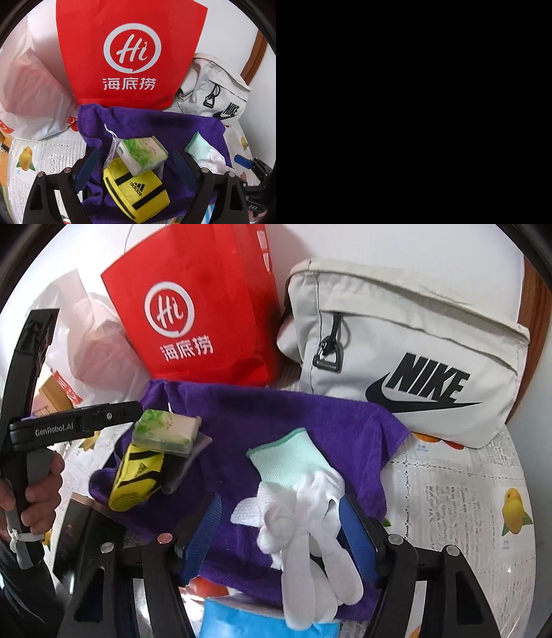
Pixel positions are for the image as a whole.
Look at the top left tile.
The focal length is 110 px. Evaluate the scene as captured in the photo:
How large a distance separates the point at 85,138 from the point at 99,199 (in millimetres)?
107

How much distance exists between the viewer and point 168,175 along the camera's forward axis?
17.9 cm

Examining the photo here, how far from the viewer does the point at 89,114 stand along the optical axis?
0.631 ft

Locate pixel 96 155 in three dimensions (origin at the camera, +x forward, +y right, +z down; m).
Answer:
(0.101, -0.042, 0.038)

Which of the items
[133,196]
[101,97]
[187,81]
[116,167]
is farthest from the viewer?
[187,81]

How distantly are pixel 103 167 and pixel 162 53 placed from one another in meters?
0.21

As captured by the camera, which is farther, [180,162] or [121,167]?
[121,167]

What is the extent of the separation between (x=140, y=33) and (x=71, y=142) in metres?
0.24

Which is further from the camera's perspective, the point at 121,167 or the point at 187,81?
the point at 187,81

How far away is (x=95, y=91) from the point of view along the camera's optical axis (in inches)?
7.35

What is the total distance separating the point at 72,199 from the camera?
41 mm

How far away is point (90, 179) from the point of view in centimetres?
13.5

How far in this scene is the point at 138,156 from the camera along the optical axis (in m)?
0.14

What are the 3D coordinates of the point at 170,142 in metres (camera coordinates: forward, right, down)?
(0.223, 0.075, 0.052)

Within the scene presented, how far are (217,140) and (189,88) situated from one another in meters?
0.17

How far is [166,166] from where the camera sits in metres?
0.19

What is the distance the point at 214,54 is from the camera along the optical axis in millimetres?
249
